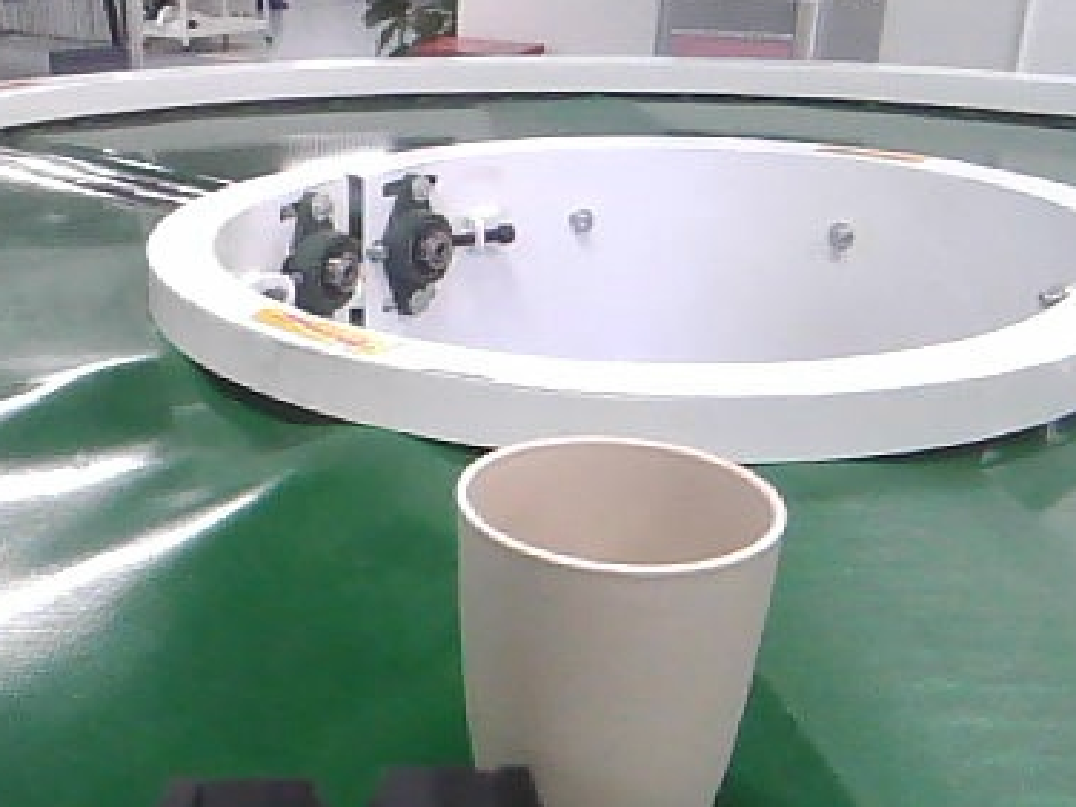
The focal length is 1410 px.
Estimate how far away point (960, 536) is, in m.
0.542
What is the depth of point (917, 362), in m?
0.616
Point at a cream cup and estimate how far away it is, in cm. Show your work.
Location: (622, 656)
Edges: (463, 635), (748, 697)
Size in pixels = √((748 - 463)² + (697 - 635)²) = 292 px
Actual size ≈ 6.9 cm
Depth = focal length × actual size / size in pixels = 1410 × 6.9 / 292 = 33.3 cm
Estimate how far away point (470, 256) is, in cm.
108.8
